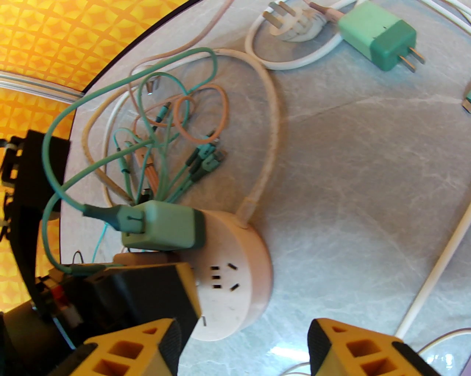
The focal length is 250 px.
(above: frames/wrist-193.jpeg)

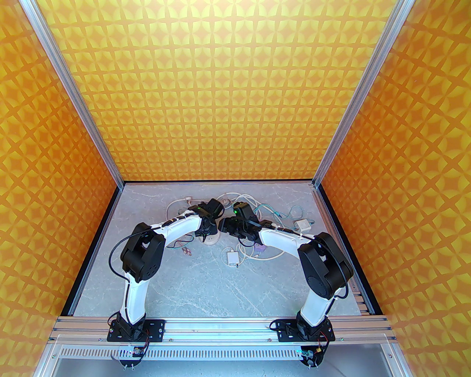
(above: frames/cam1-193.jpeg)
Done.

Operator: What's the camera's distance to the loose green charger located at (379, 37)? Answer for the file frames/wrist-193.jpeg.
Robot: 11 centimetres
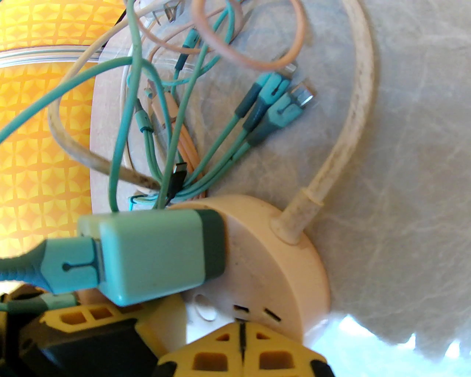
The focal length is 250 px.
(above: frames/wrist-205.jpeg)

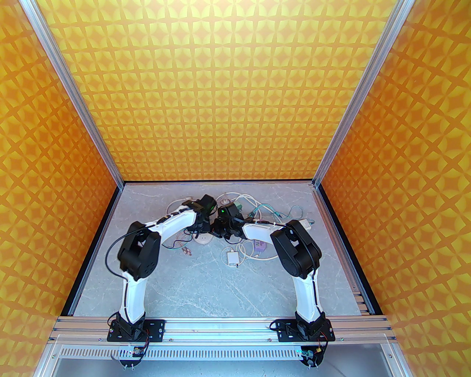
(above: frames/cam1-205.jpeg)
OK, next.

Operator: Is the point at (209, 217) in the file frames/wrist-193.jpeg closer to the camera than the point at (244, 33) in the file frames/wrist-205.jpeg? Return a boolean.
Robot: false
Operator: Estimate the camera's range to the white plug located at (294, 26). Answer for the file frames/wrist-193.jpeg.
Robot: 14 centimetres
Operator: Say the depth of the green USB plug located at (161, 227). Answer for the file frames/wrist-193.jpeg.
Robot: 14 centimetres
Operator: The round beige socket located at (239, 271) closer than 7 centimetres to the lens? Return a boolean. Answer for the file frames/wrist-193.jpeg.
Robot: false
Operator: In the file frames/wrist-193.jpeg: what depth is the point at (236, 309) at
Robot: 15 centimetres
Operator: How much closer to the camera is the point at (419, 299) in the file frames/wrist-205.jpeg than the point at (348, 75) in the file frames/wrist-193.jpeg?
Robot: 8 centimetres
